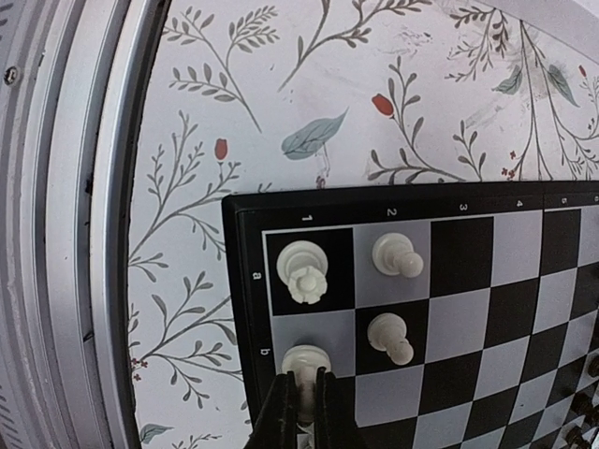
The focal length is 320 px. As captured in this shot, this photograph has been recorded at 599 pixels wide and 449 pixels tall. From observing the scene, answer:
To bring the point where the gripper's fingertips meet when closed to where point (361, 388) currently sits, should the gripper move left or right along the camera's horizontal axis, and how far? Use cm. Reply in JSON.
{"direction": "right", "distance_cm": 2.5}

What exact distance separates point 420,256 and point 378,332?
0.033m

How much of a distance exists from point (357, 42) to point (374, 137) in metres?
0.044

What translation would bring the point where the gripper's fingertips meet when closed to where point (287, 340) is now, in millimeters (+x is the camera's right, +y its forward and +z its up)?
(-6, 25, 6)

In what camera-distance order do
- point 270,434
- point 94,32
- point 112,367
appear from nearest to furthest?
point 270,434
point 94,32
point 112,367

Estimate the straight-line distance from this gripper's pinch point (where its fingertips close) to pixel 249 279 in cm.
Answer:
4.3

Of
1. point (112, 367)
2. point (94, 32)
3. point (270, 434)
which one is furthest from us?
point (112, 367)

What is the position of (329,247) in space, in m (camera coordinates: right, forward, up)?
(0.010, 0.115, -0.009)

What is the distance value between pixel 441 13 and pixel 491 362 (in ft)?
0.565

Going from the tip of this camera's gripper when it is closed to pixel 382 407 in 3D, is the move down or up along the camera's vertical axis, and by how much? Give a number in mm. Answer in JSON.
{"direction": "down", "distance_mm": 32}

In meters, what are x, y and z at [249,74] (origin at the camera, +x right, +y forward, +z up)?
(-0.021, 0.121, 0.061)

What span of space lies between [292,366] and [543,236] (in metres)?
0.127

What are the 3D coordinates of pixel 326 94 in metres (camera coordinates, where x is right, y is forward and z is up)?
(0.010, 0.124, 0.052)

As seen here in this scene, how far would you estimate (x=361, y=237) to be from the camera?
115mm

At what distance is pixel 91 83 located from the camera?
0.380 feet

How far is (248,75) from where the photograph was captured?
121mm

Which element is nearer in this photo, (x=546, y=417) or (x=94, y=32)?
(x=94, y=32)

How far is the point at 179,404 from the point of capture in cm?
13.8

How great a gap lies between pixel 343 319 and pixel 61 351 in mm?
151

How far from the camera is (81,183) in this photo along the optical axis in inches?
4.79

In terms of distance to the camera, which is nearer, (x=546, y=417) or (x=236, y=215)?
(x=236, y=215)

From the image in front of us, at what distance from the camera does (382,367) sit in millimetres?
123

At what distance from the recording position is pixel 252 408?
125 millimetres

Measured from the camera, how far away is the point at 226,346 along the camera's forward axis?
135 millimetres

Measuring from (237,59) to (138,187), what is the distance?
0.225 ft

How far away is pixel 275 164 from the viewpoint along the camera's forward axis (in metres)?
0.127

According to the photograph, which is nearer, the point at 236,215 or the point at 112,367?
the point at 236,215
